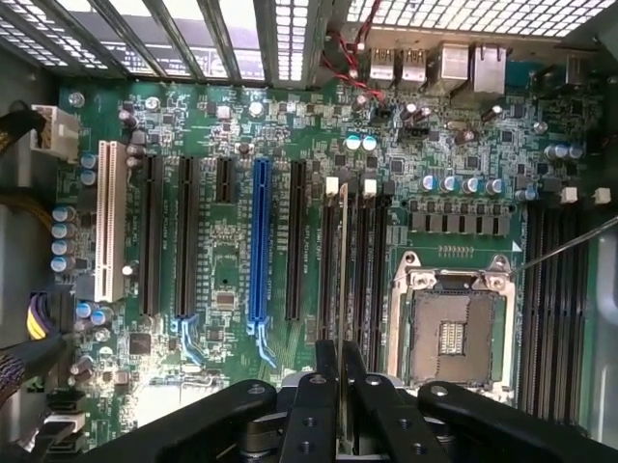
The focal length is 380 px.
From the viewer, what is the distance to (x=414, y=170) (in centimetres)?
22.3

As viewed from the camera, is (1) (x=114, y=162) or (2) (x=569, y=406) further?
(2) (x=569, y=406)

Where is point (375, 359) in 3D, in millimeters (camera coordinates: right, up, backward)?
(39, -72, -221)

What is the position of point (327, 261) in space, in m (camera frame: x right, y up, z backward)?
(0.011, -0.015, -0.219)

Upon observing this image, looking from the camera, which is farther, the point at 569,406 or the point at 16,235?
the point at 569,406

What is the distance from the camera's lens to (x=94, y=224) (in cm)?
21.2

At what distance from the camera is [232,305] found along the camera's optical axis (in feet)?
0.715

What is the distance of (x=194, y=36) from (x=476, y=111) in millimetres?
162

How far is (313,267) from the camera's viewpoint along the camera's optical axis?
0.220 metres

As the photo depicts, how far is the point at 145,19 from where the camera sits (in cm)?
15.1

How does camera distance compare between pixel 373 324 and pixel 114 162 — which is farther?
pixel 373 324

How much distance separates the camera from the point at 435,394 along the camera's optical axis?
3.91 inches

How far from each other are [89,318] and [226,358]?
7.9 centimetres

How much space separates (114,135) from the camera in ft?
0.694

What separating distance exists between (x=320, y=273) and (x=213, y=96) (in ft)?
0.386

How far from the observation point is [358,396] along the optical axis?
0.333 ft

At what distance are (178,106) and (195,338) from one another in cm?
13.3

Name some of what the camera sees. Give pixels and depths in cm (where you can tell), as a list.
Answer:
- CPU socket (453, 332): 22.5 cm
- ram (343, 260)
